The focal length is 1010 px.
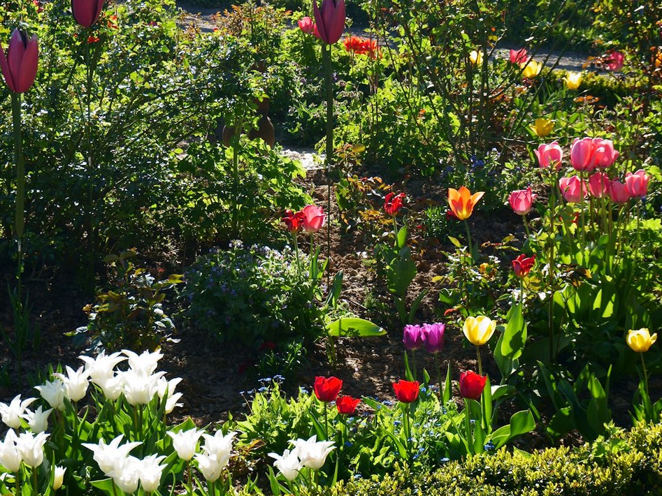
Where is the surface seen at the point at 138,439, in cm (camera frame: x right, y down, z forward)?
(-72, 72, 375)

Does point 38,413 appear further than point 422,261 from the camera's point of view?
No

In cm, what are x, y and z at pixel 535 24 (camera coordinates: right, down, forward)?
(146, -160, 730)

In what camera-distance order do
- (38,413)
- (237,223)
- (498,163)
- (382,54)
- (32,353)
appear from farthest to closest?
(382,54) > (498,163) > (237,223) > (32,353) > (38,413)

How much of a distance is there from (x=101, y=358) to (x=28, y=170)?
2.03m

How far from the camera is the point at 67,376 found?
4622mm

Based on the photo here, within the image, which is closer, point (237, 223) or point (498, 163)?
point (237, 223)

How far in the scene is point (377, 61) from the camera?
8.53 m

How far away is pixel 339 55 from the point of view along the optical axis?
29.4 ft

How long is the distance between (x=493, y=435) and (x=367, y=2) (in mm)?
4336

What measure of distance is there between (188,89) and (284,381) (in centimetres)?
186

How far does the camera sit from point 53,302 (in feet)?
17.9

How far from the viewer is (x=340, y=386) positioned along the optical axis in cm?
367

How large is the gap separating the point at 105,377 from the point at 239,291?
1398 mm

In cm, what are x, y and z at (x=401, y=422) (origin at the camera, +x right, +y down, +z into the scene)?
(28, 71, 407)

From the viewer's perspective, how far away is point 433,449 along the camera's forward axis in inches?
158

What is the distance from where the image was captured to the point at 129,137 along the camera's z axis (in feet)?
18.6

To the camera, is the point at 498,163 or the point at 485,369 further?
the point at 498,163

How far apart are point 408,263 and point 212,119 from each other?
4.81ft

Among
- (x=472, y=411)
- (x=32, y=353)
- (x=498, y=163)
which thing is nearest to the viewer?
(x=472, y=411)

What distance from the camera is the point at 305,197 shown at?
6.16m

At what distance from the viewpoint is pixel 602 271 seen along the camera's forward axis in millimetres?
5161

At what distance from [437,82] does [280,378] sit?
11.6 feet
